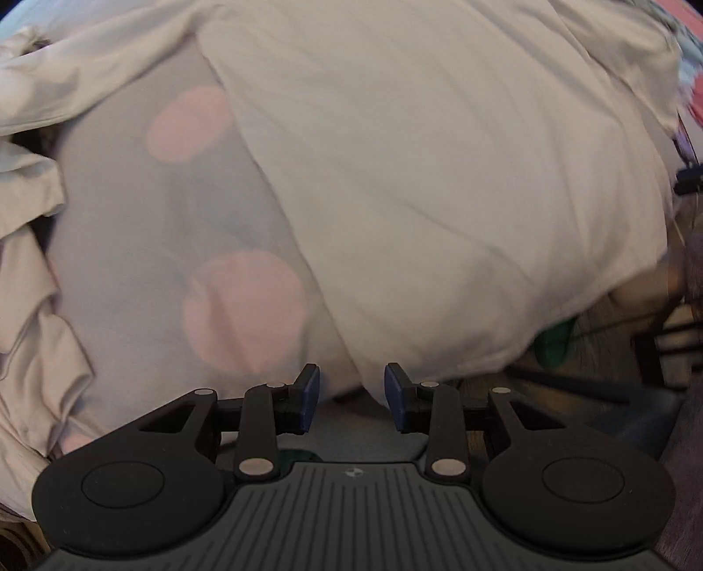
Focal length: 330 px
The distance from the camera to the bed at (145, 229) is sixteen centimetres.
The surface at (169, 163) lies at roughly sixteen centimetres from the camera.
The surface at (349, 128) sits eighteen centimetres from the camera.
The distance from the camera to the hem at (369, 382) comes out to fifteen centimetres.
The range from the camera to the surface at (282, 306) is fifteen centimetres.
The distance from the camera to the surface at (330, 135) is seventeen centimetres.
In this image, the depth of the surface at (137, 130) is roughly seventeen centimetres.
